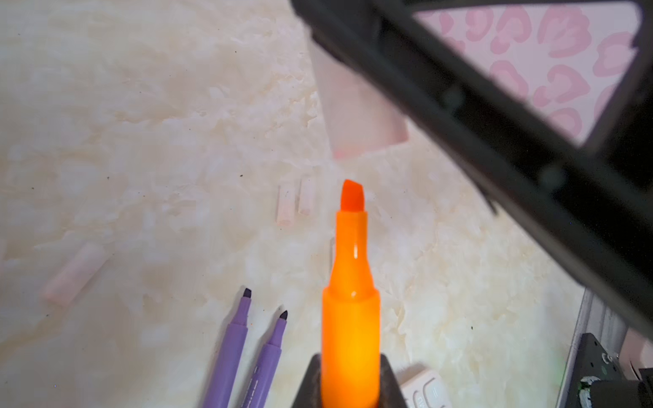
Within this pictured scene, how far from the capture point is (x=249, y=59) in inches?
13.61

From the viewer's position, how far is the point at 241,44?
1.154ft

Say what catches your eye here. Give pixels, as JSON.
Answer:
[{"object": "orange pen", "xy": [350, 306]}]

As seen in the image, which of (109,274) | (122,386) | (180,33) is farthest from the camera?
(180,33)

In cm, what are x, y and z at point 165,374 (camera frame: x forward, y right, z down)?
(19.2, -10.5, 10.5)

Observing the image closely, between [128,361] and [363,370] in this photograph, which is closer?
[363,370]

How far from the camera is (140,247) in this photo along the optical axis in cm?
21.9

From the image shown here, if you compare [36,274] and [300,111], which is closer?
[36,274]

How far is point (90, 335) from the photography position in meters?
0.187

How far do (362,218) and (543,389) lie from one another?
403 mm

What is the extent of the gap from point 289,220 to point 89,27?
0.809 ft

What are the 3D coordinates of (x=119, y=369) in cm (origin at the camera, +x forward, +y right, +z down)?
(18.5, -12.8, 9.7)

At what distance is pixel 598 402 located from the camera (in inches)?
11.95

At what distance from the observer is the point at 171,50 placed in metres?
0.306

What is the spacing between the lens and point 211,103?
298 millimetres

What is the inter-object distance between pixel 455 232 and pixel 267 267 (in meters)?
0.254

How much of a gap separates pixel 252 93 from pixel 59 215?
198 mm

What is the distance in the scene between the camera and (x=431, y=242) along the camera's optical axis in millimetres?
342
